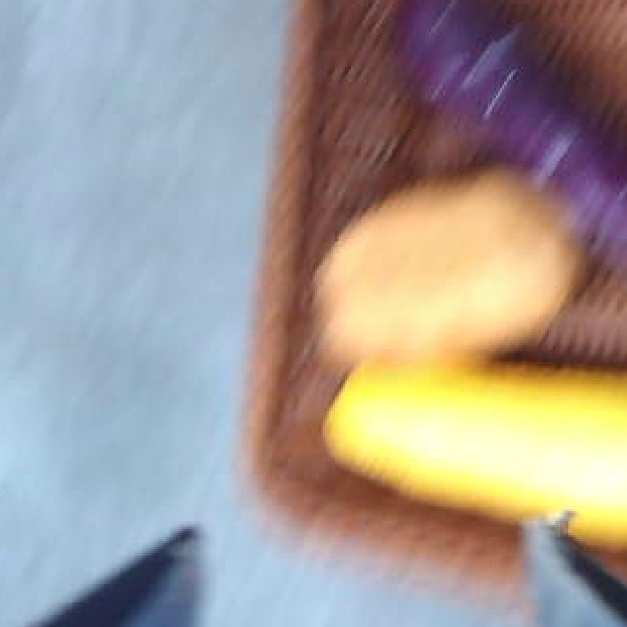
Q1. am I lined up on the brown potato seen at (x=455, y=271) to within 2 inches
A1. Yes

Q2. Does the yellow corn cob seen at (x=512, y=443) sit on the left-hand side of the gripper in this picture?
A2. No

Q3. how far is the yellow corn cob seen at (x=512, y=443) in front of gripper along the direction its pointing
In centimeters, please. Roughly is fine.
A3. 15

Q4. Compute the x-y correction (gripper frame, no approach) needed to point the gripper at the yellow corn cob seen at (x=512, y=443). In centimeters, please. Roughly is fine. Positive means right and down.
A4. [4, 5]

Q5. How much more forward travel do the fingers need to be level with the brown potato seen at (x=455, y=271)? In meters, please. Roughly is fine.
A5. 0.16

